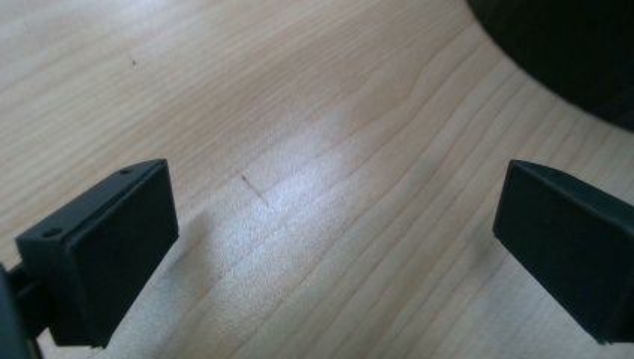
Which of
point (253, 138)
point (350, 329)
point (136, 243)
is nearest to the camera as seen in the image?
point (136, 243)

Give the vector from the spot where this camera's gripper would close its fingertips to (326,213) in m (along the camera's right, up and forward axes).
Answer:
(-0.001, -0.016, 0.007)

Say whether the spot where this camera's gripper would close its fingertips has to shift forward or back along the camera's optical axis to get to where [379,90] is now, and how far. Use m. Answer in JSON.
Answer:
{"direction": "forward", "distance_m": 0.028}

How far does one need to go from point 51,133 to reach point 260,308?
10.0 centimetres

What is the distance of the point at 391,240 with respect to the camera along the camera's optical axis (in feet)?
0.368

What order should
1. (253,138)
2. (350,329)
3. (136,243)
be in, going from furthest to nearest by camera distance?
(253,138), (350,329), (136,243)

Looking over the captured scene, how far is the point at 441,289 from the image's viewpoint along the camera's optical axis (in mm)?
107

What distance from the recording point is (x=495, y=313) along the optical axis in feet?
0.345

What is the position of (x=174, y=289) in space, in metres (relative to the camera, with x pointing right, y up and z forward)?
(-0.045, -0.035, 0.102)

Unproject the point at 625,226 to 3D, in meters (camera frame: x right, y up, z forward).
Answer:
(0.055, -0.008, 0.057)

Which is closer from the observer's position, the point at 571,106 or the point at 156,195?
the point at 156,195

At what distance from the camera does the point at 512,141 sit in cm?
13.1

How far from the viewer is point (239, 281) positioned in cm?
10.4

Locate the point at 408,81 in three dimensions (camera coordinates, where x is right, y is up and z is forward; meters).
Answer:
(0.039, 0.042, 0.139)

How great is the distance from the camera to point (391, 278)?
107mm

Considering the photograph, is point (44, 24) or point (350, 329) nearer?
point (350, 329)

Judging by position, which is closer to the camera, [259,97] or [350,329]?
[350,329]

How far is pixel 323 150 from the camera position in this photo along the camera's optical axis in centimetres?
12.4

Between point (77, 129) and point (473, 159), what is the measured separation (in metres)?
0.151

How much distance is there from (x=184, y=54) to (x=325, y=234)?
0.096m

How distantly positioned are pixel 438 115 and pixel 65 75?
0.152m

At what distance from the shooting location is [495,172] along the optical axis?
4.91 inches

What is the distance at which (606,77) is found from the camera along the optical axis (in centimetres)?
12.2

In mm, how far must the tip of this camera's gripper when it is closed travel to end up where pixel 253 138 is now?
35

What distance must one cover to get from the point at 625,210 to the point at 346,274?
0.072 meters

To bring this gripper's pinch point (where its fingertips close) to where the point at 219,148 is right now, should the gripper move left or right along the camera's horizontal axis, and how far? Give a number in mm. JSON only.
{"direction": "left", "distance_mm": 41}

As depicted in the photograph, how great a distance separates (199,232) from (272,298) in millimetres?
33
